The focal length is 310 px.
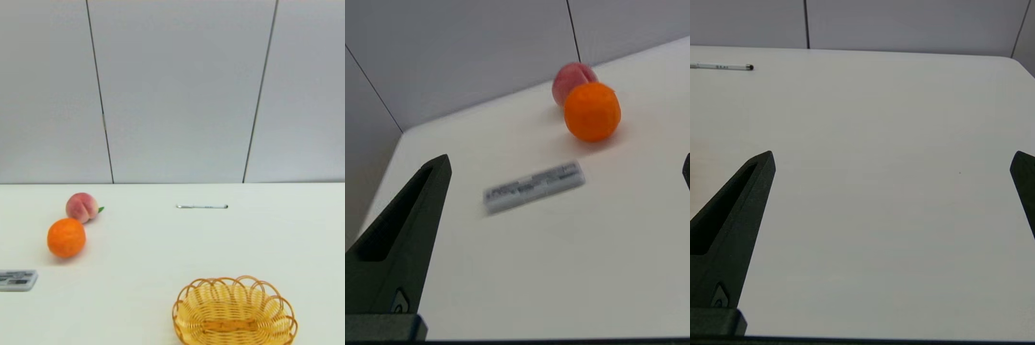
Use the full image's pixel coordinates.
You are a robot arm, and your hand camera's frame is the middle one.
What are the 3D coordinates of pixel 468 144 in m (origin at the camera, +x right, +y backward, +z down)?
(-0.081, -0.541, -0.049)

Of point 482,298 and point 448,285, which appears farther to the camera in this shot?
point 448,285

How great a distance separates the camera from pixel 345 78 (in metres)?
0.618

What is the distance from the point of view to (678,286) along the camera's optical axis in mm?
236

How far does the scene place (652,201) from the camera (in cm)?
31.0

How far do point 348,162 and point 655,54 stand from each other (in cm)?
68.8

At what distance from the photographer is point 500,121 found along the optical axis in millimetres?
568

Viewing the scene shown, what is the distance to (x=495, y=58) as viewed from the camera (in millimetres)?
610

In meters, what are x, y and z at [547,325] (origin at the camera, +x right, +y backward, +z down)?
(0.025, -0.251, 0.127)

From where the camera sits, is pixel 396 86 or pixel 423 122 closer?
pixel 396 86

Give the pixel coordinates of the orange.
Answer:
[592, 112]

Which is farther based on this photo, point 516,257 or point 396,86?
point 396,86

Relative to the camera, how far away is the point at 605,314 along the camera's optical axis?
0.789 ft

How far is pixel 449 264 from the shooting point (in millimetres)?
342

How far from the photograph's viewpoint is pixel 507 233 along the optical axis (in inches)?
13.68

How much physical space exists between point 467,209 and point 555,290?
0.176m

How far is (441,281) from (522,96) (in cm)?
41.1

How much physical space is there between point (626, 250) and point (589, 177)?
0.116m
